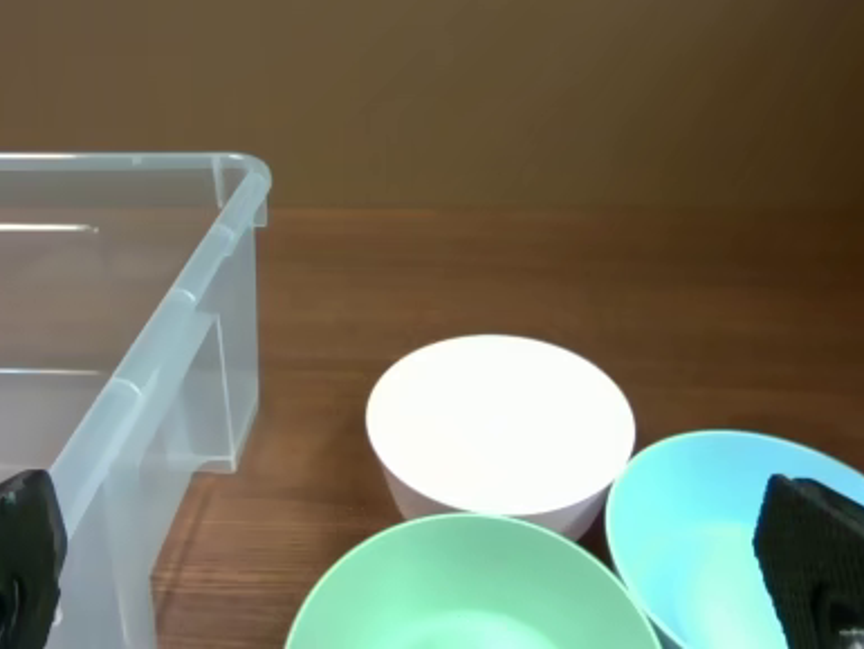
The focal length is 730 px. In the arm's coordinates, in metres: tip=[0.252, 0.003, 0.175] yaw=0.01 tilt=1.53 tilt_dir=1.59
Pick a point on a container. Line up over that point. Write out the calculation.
Container: at (463, 580)
Where the gripper would land: below the picture
Offset right in the picture ≈ 0.011 m
Offset up in the picture ≈ 0.120 m
Picture right, in the arm's axes = (cos(yaw), sin(yaw)) = (cos(0.01), sin(0.01)) = (1.000, 0.010)
Picture up, in the arm's axes = (-sin(yaw), cos(yaw)) = (-0.010, 1.000)
Move = offset right · picture right + offset up · picture up = 0.011 · (1.000, 0.010) + 0.120 · (-0.010, 1.000) = (0.010, 0.120) m
Goal = tip + move = (0.252, 0.003) + (0.010, 0.120) = (0.262, 0.123) m
Length of the move = √(0.010² + 0.120²) = 0.120 m
Lined up already (within 0.02 m)? 0.120 ≥ 0.02, so no
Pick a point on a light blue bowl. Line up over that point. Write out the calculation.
Light blue bowl: at (683, 510)
Where the gripper would land: below the picture
Offset right in the picture ≈ 0.109 m
Offset up in the picture ≈ 0.161 m
Picture right, in the arm's axes = (cos(yaw), sin(yaw)) = (cos(0.01), sin(0.01)) = (1.000, 0.010)
Picture up, in the arm's axes = (-sin(yaw), cos(yaw)) = (-0.010, 1.000)
Move = offset right · picture right + offset up · picture up = 0.109 · (1.000, 0.010) + 0.161 · (-0.010, 1.000) = (0.107, 0.162) m
Goal = tip + move = (0.252, 0.003) + (0.107, 0.162) = (0.359, 0.165) m
Length of the move = √(0.107² + 0.162²) = 0.194 m
Lined up already (within 0.02 m)? 0.194 ≥ 0.02, so no
